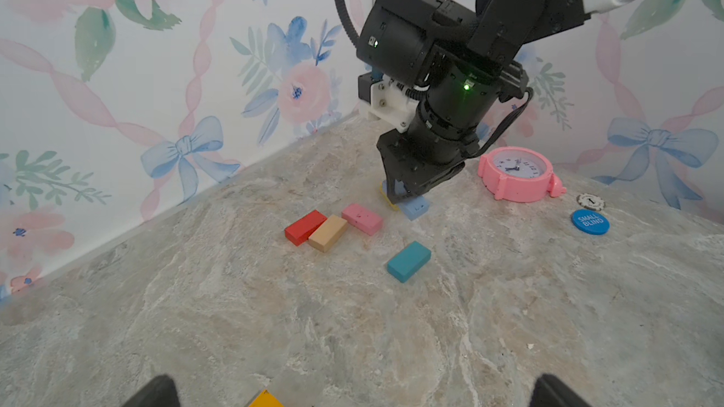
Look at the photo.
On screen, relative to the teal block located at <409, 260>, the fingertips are lower.
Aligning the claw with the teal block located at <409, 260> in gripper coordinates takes 0.07 meters to the right and 0.22 meters down.
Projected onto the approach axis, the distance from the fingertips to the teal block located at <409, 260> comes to 0.33 meters.
